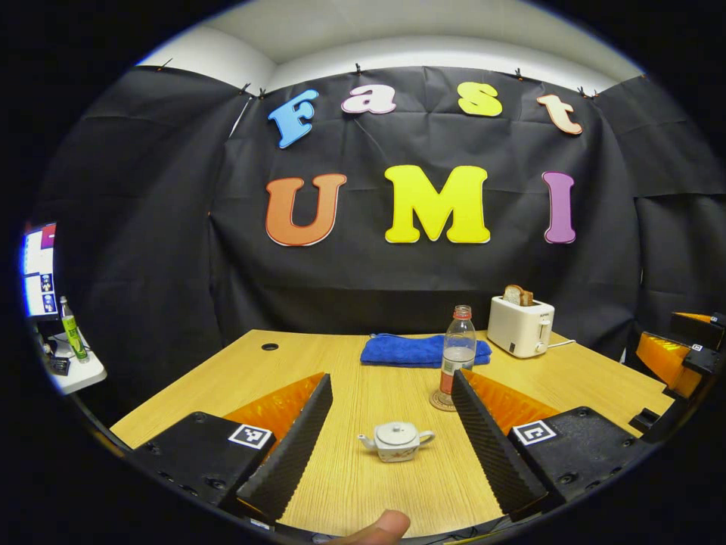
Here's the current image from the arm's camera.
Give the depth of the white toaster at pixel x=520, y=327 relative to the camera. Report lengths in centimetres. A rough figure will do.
49 cm

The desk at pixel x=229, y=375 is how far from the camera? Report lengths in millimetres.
444 mm

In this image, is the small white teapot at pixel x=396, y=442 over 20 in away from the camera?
Nope

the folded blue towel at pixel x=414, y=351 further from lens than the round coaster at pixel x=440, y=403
Yep

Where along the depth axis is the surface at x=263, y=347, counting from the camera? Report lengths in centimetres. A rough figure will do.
62 cm

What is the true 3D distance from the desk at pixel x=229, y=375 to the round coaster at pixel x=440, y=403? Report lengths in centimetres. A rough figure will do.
45 cm

